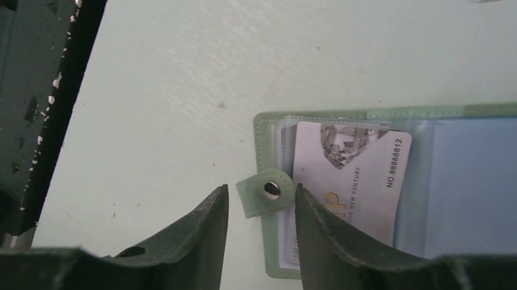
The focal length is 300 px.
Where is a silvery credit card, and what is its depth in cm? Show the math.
Location: (351, 158)
Opposite edges: (293, 169), (400, 189)
Size in the image = sqrt((400 - 293)**2 + (189 - 169)**2) = 109 px
Physical size ~ 5.5 cm
Depth = focal length * physical size / size in the image = 300 * 5.5 / 109 = 15.1 cm
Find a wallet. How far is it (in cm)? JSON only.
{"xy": [478, 203], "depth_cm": 15.1}
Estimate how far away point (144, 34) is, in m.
0.169
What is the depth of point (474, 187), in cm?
14.9
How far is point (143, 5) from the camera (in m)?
0.165
